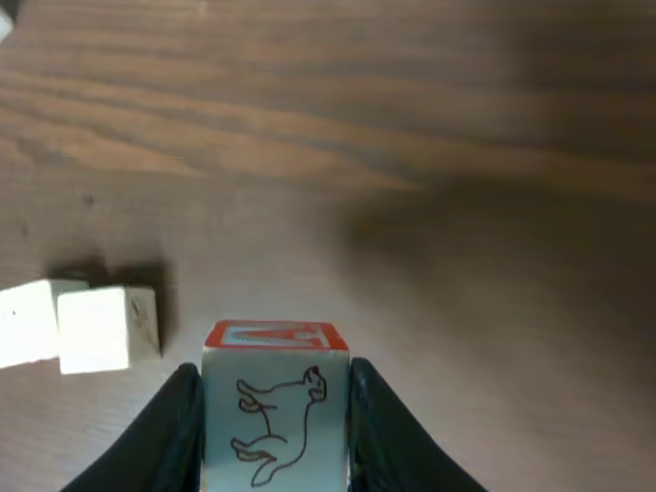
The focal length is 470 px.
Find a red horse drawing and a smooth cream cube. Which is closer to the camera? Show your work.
Red horse drawing: pixel (281, 403), depth ≈ 8.6 cm
Smooth cream cube: pixel (108, 324), depth ≈ 18.5 cm
Compare the depths: 8.6 < 18.5
Closer to the camera: red horse drawing
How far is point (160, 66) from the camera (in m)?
0.23
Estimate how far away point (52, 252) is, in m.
0.23
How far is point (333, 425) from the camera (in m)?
0.09
